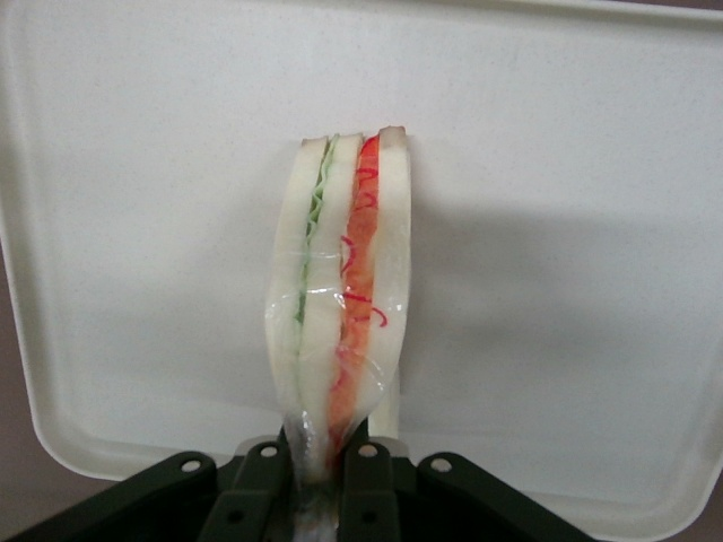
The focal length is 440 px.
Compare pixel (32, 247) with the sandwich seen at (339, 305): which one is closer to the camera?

The sandwich seen at (339, 305) is closer to the camera.

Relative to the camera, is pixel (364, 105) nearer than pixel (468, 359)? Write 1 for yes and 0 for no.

1

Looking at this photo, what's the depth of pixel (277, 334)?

It's about 0.135m away.

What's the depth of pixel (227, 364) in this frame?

About 0.240m from the camera.

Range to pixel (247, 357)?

0.238m from the camera.

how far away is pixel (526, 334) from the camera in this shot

Pixel (526, 334) sits about 0.223m away.

